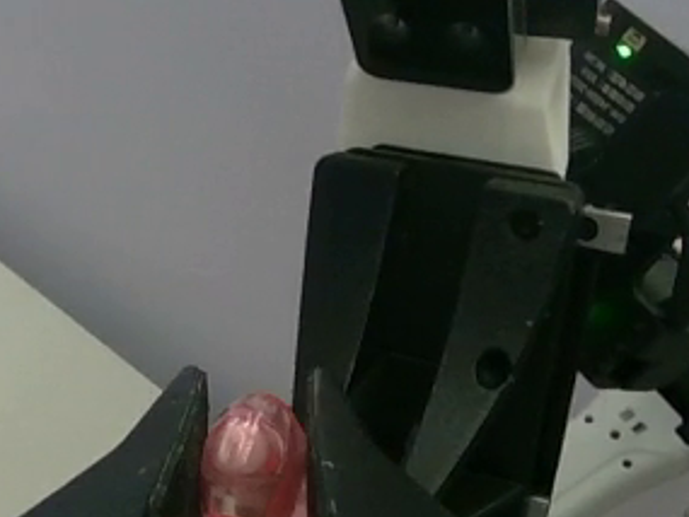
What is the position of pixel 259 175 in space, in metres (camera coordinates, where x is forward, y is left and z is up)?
(0.821, 0.075, 0.072)

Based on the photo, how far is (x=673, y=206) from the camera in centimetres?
29.8

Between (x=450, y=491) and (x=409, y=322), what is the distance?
42 millimetres

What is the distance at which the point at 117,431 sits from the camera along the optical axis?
76.2 centimetres

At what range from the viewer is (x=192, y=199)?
0.84 m

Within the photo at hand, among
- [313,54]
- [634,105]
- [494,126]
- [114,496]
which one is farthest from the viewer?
[313,54]

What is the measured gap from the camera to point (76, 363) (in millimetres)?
797

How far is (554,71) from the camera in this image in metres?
0.23

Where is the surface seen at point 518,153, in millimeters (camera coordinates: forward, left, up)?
(235, -43, 26)

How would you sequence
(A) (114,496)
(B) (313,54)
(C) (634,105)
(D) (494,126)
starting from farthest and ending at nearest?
(B) (313,54), (C) (634,105), (D) (494,126), (A) (114,496)

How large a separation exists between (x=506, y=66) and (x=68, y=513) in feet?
0.55

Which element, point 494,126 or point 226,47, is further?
point 226,47

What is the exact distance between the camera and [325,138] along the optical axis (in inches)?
31.64

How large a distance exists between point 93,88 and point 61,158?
72 millimetres

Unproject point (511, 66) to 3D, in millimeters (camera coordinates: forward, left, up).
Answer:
(224, -39, 45)

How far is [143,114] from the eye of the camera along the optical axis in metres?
0.82

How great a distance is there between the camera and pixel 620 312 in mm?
343

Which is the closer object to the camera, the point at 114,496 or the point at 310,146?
the point at 114,496

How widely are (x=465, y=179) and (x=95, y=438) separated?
0.58 metres

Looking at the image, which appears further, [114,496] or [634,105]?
[634,105]

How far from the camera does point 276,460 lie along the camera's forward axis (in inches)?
4.97

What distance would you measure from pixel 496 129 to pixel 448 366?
6.2 cm

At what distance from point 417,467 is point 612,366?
0.16 meters
